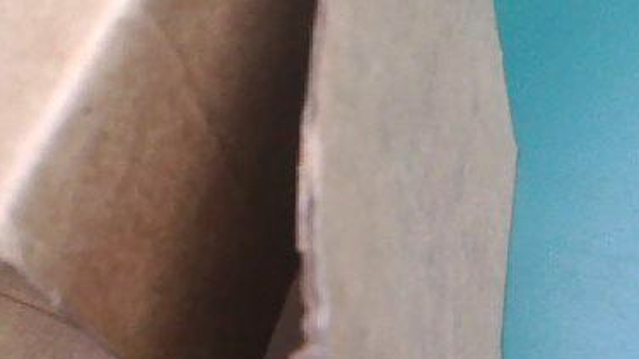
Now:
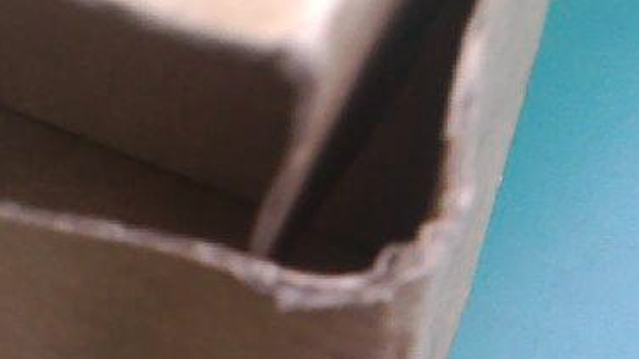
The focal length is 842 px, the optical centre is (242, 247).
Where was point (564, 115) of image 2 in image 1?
out of view
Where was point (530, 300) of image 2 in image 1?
[589, 153]
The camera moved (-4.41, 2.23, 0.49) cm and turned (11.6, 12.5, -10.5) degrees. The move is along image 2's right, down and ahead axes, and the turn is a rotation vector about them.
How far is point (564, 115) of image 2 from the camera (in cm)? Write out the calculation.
Match in image 1: out of view, so can't triangulate
Depth ≈ 29.1 cm
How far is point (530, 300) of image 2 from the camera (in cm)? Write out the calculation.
Match in image 1: (589, 153)
Lens distortion: small
With the camera's turn undone = (589, 153) rotated by (-11.6, -12.5, 10.5) degrees = (386, 369)
Shift in x = 386 − 530 = -144 px
Pixels from centre = 386 − 242 = 144 px
Depth = (focal length × move right − pixels from centre × move ahead) ÷ shift = (842 × (-4.41) − 144 × 0.49) ÷ (-144) = (-3713.22 − 70.56) ÷ (-144) = -3783.78 ÷ (-144) = 26.3 cm
